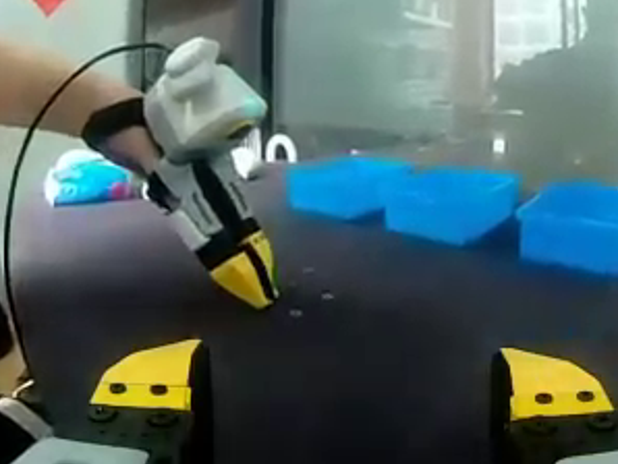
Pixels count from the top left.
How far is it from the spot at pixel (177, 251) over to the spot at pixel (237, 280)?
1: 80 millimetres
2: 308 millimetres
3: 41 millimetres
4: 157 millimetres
4
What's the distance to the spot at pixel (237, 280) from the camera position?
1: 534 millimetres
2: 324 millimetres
2
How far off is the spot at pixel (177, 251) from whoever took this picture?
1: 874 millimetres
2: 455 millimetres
2
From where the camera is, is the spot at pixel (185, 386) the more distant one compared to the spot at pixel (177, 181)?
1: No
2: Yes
1
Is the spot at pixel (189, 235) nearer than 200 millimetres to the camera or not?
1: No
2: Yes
1
